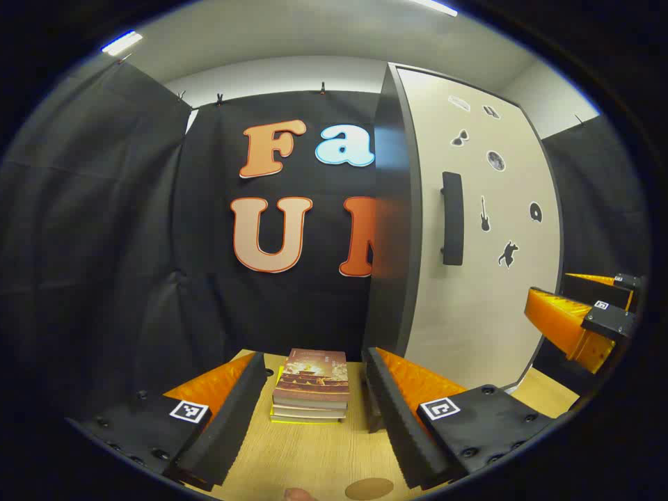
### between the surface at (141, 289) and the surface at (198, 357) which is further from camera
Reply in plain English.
Measured from the camera, the farther of the surface at (141, 289) and the surface at (198, 357) is the surface at (198, 357).

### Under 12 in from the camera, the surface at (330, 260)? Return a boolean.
False

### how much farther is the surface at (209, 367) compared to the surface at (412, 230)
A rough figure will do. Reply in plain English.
From the viewpoint, the surface at (209, 367) is farther than the surface at (412, 230) by approximately 16 in.

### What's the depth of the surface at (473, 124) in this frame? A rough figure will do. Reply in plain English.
The image puts the surface at (473, 124) at a depth of 12 in.

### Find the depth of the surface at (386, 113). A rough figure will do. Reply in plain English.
The surface at (386, 113) is at a depth of 19 in.

